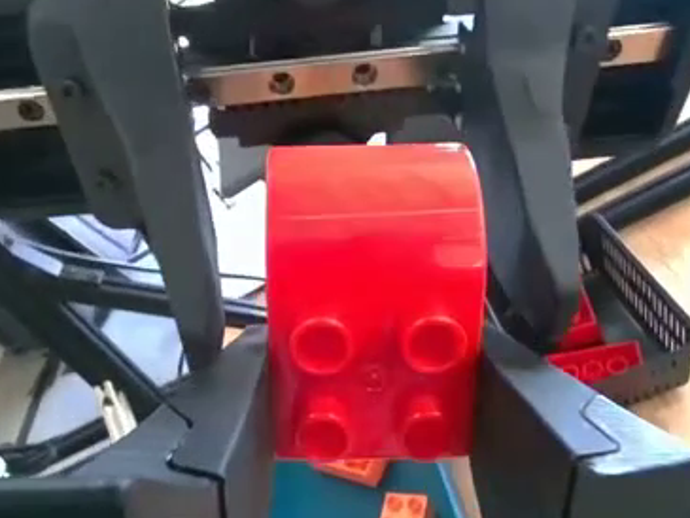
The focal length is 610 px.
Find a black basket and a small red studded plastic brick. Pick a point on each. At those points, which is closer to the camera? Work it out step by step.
Black basket: at (641, 316), depth ~ 44.7 cm
Small red studded plastic brick: at (377, 254), depth ~ 8.7 cm
Comparison: 8.7 < 44.7
Closer to the camera: small red studded plastic brick
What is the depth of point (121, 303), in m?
0.53
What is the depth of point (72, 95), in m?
0.13
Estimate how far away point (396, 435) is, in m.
0.10
